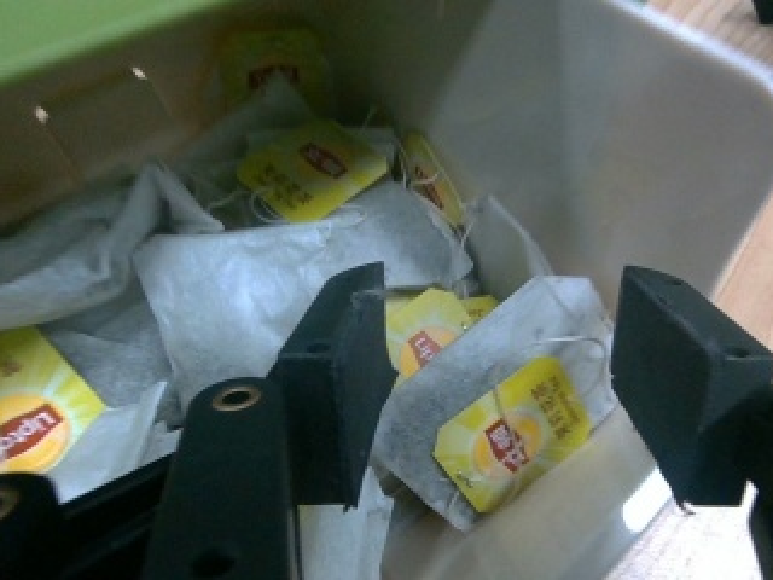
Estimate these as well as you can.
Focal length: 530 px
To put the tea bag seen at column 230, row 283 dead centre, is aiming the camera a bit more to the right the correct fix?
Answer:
no
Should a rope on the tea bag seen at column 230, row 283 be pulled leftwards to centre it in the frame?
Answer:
no
